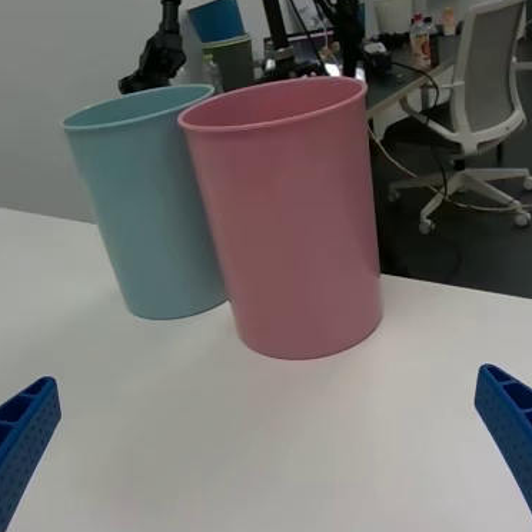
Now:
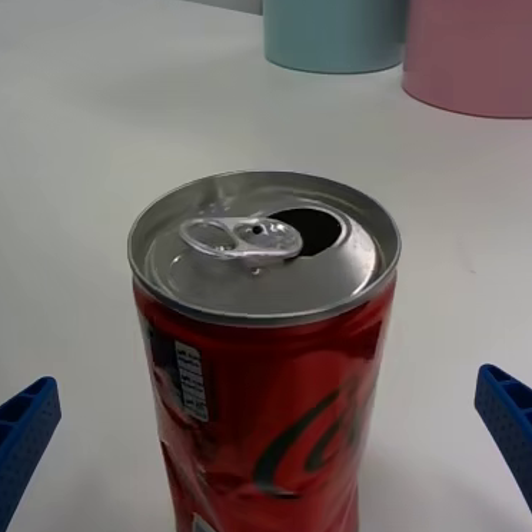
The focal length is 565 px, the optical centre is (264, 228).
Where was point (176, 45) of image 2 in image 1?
[49, 294]
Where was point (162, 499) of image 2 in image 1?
out of view
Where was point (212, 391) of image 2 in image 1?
out of view
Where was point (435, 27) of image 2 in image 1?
[239, 296]
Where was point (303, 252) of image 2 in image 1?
out of view
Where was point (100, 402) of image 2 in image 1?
out of view
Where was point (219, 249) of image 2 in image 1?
out of view
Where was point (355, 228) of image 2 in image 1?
out of view
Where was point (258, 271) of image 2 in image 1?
out of view
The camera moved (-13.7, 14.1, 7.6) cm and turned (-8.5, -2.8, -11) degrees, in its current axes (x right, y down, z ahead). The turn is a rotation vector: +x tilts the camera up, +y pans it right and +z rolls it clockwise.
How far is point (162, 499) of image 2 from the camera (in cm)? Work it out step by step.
Match in image 1: out of view, so can't triangulate
Depth by eye: about 17.2 cm
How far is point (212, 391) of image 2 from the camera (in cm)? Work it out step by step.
Match in image 1: out of view, so can't triangulate
Depth by eye: about 9.9 cm
